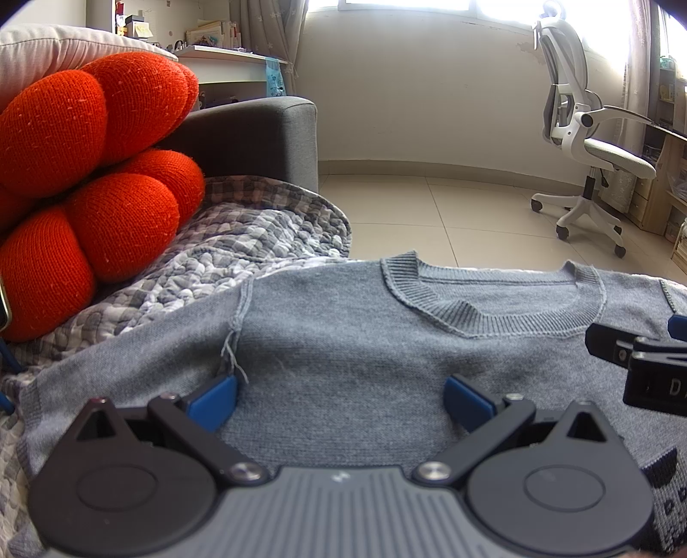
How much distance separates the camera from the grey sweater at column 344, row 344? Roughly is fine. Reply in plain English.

From the look of it, the grey sweater at column 344, row 344 is 16 centimeters from the camera.

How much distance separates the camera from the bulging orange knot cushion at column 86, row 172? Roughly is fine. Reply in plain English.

From the look of it, the bulging orange knot cushion at column 86, row 172 is 21 centimeters from the camera.

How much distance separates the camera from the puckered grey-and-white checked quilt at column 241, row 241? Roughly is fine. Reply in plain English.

From the look of it, the puckered grey-and-white checked quilt at column 241, row 241 is 31 centimeters from the camera.

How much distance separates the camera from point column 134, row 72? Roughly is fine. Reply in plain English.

From the look of it, point column 134, row 72 is 18 centimeters from the camera.

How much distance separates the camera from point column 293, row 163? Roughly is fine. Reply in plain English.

From the look of it, point column 293, row 163 is 41 centimeters from the camera.

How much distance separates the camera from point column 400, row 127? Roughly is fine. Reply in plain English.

From the look of it, point column 400, row 127 is 163 centimeters from the camera.

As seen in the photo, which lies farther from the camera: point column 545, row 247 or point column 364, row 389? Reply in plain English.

Of point column 545, row 247 and point column 364, row 389, the more remote from the camera is point column 545, row 247.

